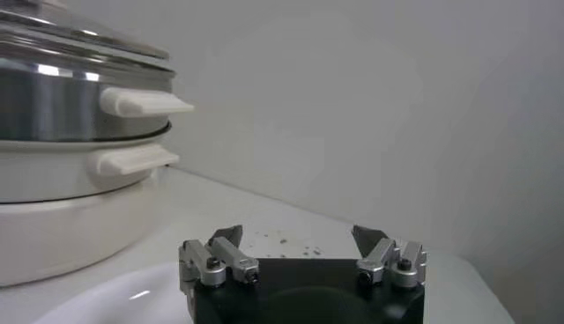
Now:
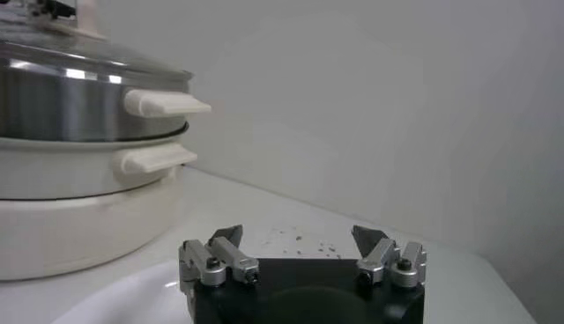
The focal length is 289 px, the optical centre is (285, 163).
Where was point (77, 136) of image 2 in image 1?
[51, 136]
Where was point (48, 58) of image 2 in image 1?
[17, 52]
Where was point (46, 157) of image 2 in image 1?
[14, 157]
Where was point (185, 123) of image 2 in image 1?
[167, 123]
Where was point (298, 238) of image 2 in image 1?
[282, 241]
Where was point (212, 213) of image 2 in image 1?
[196, 216]
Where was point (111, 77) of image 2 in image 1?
[87, 75]
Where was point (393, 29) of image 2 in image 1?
[379, 33]
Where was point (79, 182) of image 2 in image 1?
[52, 184]
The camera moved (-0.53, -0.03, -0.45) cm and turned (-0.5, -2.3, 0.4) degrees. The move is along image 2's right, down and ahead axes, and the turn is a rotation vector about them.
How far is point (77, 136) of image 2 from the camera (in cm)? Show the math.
In image 1: (51, 136)
Lens distortion: small
Without the rotation = (51, 136) rotated by (0.5, 2.3, -0.4) degrees = (69, 136)
Parallax in x = 69 - 77 = -8 px, too small to triangulate
Estimated depth ~ 25.5 cm
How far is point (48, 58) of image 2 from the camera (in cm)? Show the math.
In image 1: (17, 52)
Lens distortion: small
Without the rotation = (17, 52) rotated by (0.5, 2.3, -0.4) degrees = (36, 55)
Parallax in x = 36 - 48 = -12 px
Pixels from centre = 36 - 285 = -249 px
Depth = (focal length * move right - pixels from centre * move ahead) / parallax = (289 * (-0.53) - (-249) * (-0.45)) / (-12) = (-153.17 - 112.05) / (-12) = -265.22 / (-12) = 22.1 cm
